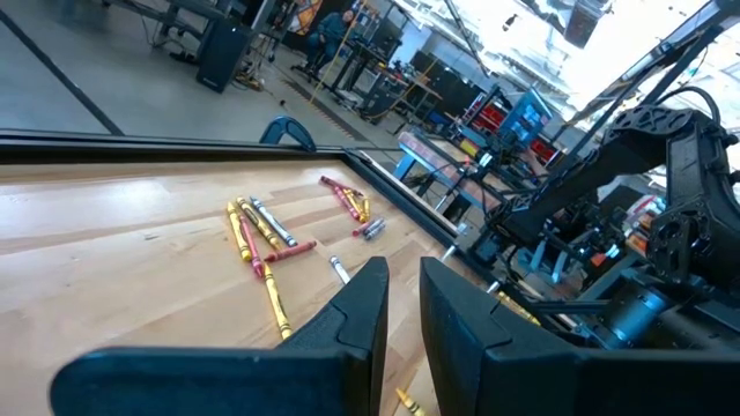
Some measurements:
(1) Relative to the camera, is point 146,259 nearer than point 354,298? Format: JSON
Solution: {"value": false}
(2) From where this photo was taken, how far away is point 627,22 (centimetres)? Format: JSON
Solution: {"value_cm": 381.8}
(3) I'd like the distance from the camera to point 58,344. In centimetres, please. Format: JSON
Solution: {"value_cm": 21.8}
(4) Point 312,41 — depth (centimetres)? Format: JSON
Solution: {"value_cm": 440.3}
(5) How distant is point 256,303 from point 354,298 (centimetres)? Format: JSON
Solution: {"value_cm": 28.8}
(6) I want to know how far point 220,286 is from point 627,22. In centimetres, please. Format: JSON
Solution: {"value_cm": 488.4}
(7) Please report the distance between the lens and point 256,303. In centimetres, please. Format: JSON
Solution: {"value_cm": 33.7}
